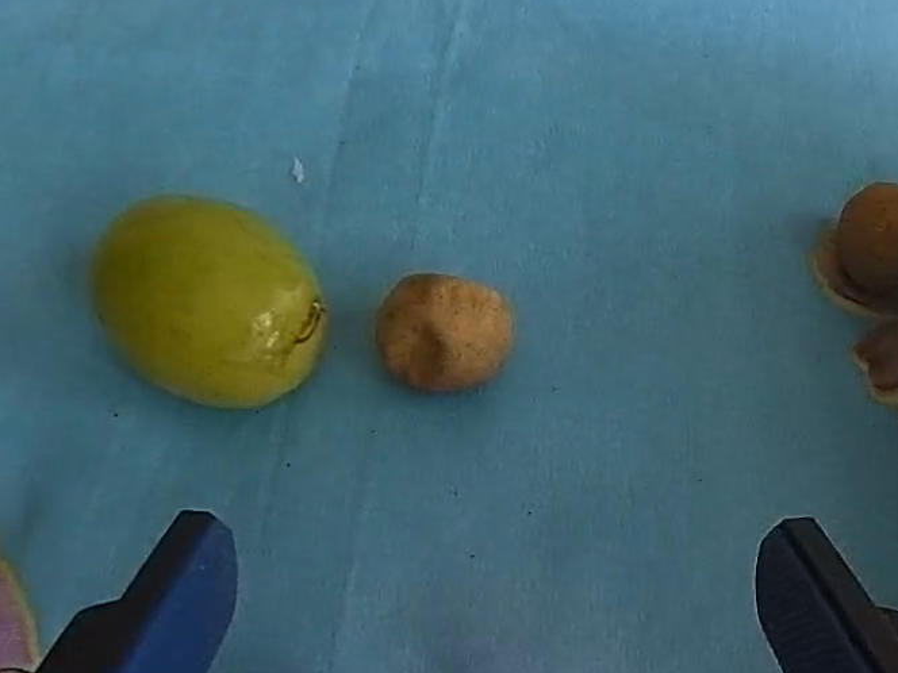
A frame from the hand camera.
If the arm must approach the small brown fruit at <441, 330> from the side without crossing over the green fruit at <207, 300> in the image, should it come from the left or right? right
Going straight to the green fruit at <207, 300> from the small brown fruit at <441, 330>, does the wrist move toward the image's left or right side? left
